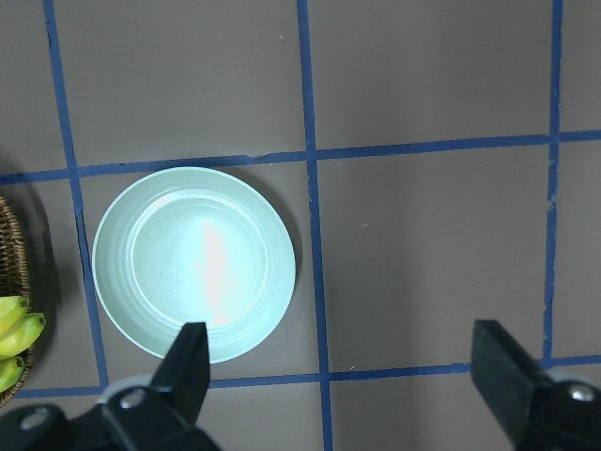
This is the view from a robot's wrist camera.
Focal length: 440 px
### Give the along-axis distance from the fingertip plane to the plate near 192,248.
28.1cm

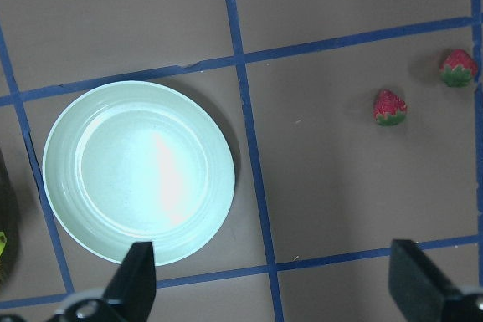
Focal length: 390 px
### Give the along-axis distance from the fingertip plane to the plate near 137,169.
25.8cm

